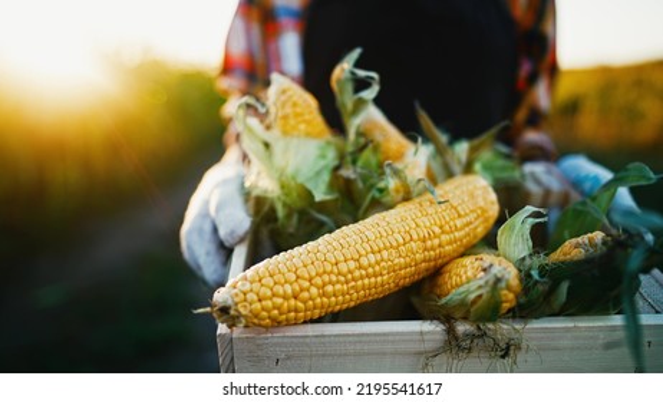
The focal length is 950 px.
- distance camera the white glove at pixel (x=215, y=218)
(Unit: mm) Leave out the unit.
= 751
- Given the green husk leaf at pixel (x=286, y=167) and the corn cob at pixel (x=360, y=259), return the one farther from the camera.
= green husk leaf
- Of the spot at pixel (x=485, y=50) and the spot at pixel (x=409, y=233), which lies nearer to the camera?
= spot at pixel (x=409, y=233)
- Let me know the depth of the wooden plank at pixel (x=226, y=349). (Unit: mm) Leave out the unit.
= 619
- Judging from the image, how far is the green husk leaf at pixel (x=286, y=167) from the wooden plank at pixel (x=226, y=349)? (Unit: mm) Leave out the unit.
= 190
- How far does the spot at pixel (x=543, y=295) lie from the point of view of this shot? (Unit: mm) Leave out the unit.
= 623
